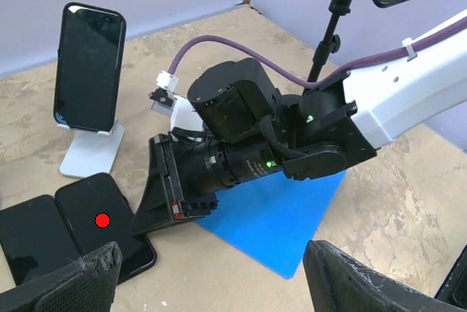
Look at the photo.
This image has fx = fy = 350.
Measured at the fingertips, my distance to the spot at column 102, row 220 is 33 cm.
